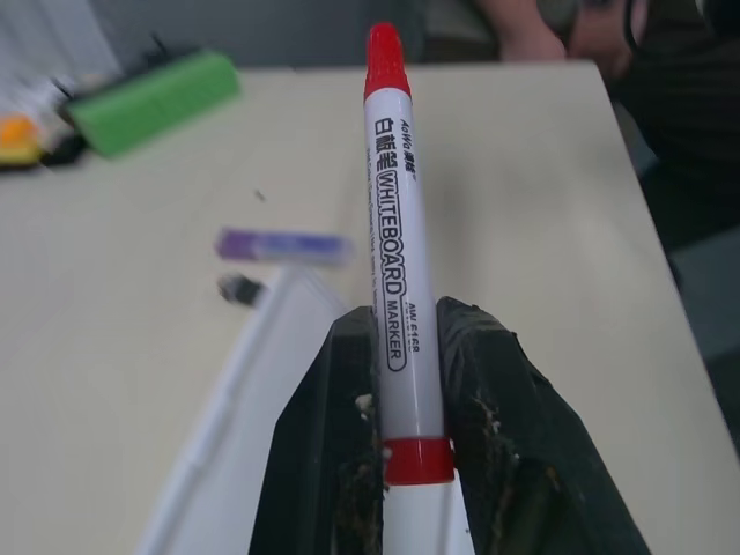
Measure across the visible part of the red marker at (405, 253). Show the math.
Actual size: about 1.2 cm
Opposite edges: (371, 256), (425, 252)
Apparent size = sqrt((425 - 371)^2 + (256 - 252)^2) = 54 px
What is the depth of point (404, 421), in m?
0.082
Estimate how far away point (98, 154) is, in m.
0.555
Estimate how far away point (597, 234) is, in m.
0.359
